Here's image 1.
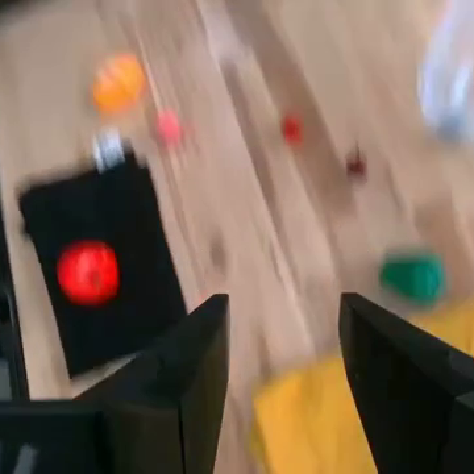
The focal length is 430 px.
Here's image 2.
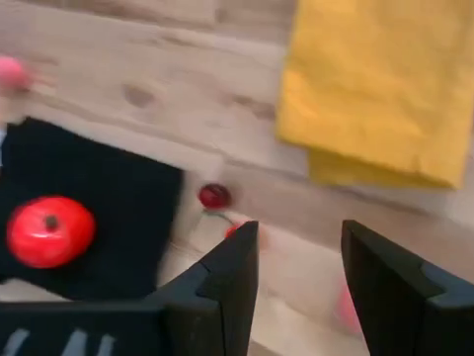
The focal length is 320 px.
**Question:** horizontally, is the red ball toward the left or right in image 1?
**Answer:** left

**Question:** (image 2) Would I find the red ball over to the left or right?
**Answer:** left

